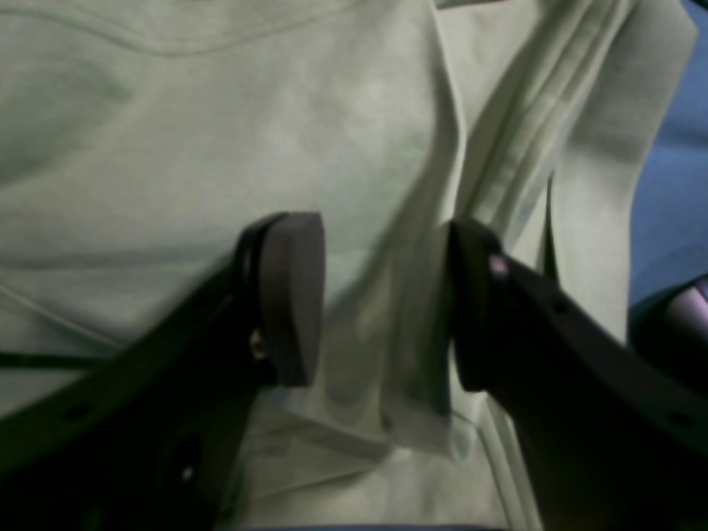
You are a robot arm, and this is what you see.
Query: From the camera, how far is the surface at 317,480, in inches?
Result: 5.6
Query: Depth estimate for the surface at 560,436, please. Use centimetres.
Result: 6.7
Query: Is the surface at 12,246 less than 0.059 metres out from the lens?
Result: no
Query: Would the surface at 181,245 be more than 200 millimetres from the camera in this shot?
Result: no
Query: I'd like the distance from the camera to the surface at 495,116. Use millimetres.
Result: 122
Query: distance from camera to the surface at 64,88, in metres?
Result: 0.125
